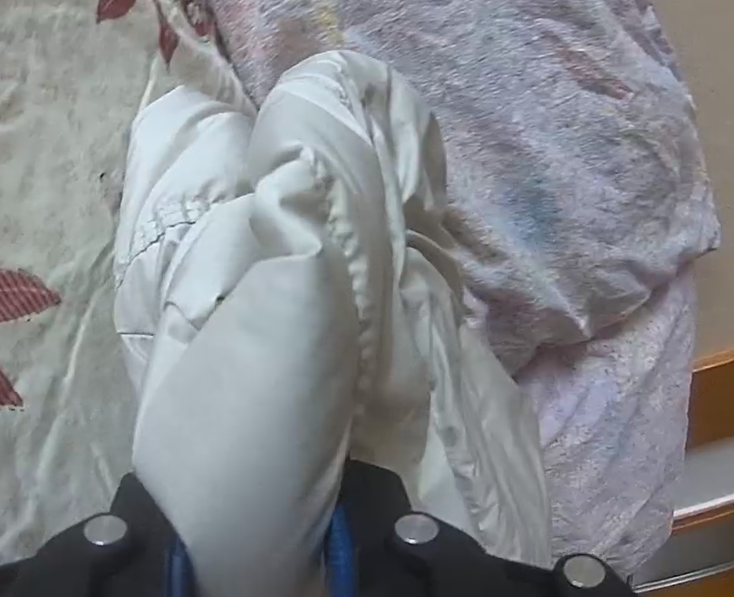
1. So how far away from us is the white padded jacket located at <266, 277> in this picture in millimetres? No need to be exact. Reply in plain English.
The white padded jacket located at <266, 277> sits about 94mm away.
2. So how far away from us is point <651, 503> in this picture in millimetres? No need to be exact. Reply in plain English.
Point <651, 503> sits about 606mm away.
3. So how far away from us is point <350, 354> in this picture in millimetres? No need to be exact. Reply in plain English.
Point <350, 354> sits about 101mm away.
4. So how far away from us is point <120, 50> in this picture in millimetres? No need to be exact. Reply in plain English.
Point <120, 50> sits about 186mm away.
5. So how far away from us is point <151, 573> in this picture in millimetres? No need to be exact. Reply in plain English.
Point <151, 573> sits about 72mm away.
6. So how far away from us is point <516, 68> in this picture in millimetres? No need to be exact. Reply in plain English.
Point <516, 68> sits about 330mm away.
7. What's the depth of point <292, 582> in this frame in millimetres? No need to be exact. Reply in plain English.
Its depth is about 91mm.
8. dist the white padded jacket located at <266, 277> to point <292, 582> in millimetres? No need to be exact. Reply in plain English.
approx 56mm
